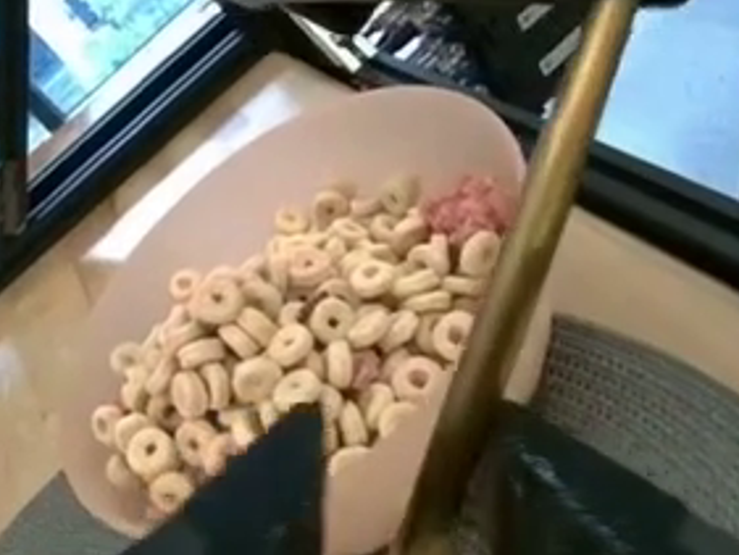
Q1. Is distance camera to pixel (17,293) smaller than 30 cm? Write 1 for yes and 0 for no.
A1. 0

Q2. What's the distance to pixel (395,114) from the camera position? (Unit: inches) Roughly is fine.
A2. Pixel (395,114) is at a depth of 12 in.

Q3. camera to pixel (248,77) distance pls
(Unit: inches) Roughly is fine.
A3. Seen from the camera, pixel (248,77) lies at a depth of 22 in.

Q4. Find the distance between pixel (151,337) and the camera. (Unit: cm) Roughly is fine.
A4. Along the camera's viewing axis, pixel (151,337) is 28 cm out.

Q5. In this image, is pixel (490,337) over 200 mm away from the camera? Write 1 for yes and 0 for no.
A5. 0

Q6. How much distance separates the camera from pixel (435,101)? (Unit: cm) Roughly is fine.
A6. Pixel (435,101) sits 29 cm from the camera.

